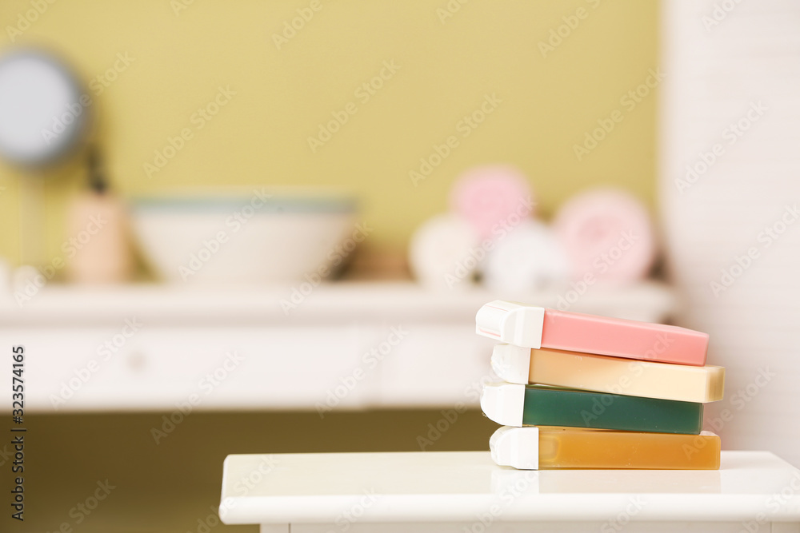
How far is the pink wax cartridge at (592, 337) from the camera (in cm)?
146.5
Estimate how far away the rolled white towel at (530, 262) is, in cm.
209.6
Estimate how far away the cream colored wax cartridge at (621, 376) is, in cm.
146.7
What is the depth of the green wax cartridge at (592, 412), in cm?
147.3
